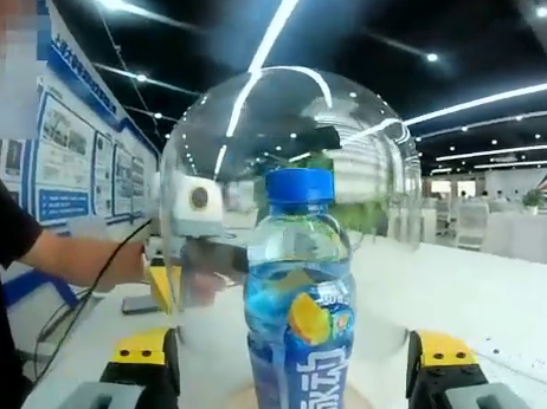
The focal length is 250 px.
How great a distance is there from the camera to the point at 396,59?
255.4 centimetres

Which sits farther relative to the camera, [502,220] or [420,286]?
[502,220]

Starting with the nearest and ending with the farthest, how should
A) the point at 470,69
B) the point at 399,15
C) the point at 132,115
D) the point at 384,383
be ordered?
the point at 384,383 < the point at 399,15 < the point at 470,69 < the point at 132,115

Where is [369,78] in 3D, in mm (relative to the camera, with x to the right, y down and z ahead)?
(1350, -1835, 3086)

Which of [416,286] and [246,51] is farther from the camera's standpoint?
[246,51]

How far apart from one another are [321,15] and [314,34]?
326mm

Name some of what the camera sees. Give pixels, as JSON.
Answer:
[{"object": "cover", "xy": [194, 266]}]

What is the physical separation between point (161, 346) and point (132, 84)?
14.137ft

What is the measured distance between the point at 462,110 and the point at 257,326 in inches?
186.71

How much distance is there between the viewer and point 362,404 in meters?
0.164

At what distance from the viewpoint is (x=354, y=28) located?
218.3cm

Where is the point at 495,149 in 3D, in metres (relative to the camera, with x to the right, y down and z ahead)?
(4.823, -1.284, 3.787)

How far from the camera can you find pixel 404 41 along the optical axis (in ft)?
7.168

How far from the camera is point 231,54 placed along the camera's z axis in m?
2.766

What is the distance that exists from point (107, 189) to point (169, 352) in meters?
3.591

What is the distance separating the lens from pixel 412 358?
0.255ft

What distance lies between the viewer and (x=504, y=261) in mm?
550

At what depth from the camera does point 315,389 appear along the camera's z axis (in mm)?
118
